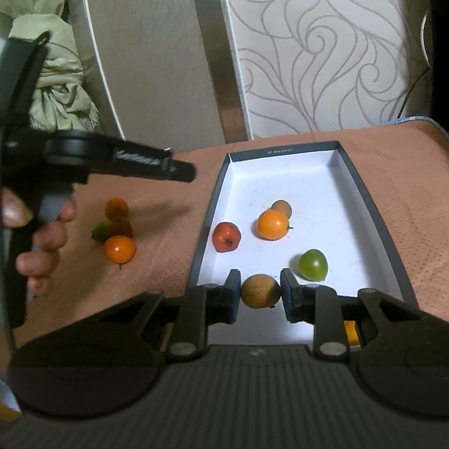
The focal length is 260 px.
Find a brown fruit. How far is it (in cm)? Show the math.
Pixel: (261, 292)
Opposite edges: (261, 274), (261, 308)
Size in the image = 308 - 274 = 34 px
Actual size ~ 1.8 cm
Distance = focal length * actual size / size in the image = 260 * 1.8 / 34 = 13.8 cm
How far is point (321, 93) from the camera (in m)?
0.567
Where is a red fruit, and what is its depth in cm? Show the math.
Pixel: (226, 236)
Opposite edges: (212, 237), (241, 237)
Size in the image = 241 - 212 = 29 px
Actual size ~ 3.0 cm
Distance = focal length * actual size / size in the image = 260 * 3.0 / 29 = 26.9 cm
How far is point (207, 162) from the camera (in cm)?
47.4
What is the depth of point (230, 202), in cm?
34.8
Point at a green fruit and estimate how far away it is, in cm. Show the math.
Pixel: (313, 264)
Opposite edges: (298, 265), (327, 265)
Size in the image = 327 - 298 = 29 px
Actual size ~ 2.6 cm
Distance = focal length * actual size / size in the image = 260 * 2.6 / 29 = 23.3 cm
